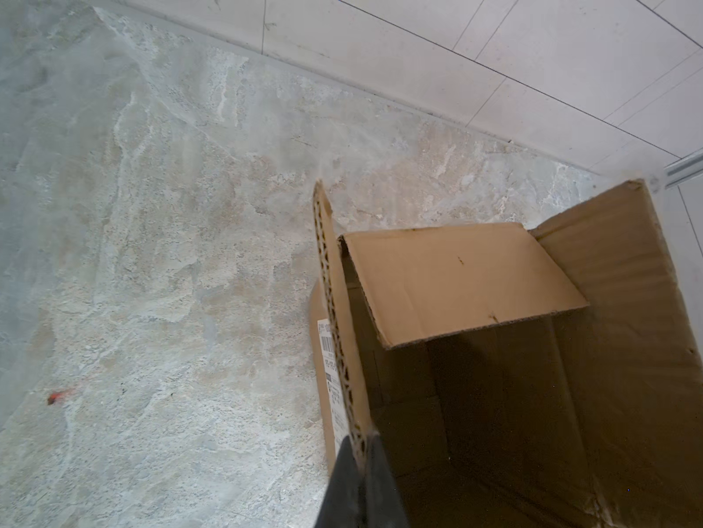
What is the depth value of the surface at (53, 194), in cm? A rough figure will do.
26 cm
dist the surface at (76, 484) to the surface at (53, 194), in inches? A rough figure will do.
8 in
